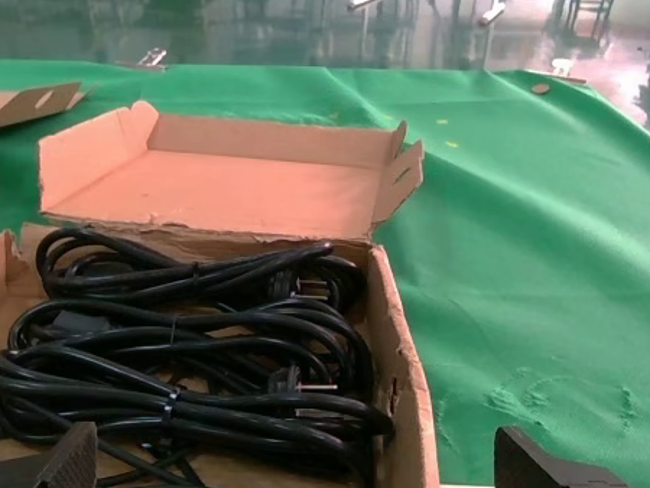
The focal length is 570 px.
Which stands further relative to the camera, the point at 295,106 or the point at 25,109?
the point at 295,106

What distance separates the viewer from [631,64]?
280.4 centimetres

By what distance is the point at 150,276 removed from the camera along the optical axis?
0.324 meters

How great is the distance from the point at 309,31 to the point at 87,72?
2.708 meters

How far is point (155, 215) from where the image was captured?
1.249 feet

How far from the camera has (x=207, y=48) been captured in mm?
2973

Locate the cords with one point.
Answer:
(189, 357)

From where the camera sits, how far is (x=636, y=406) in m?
0.315

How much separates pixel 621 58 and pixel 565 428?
308.4cm

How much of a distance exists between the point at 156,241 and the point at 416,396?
204 millimetres

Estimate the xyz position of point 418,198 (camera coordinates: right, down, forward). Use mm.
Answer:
(76, -38, 473)

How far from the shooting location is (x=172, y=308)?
33.9 cm

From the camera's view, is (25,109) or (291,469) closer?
(291,469)

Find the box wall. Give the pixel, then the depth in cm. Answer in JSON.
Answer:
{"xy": [403, 394], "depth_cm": 25.0}

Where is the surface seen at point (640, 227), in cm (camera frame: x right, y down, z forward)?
(24.0, -1.3, 45.1)

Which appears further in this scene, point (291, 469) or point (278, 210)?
point (278, 210)

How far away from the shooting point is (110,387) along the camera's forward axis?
267 millimetres

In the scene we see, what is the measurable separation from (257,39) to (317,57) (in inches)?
17.44

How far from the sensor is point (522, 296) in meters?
0.381
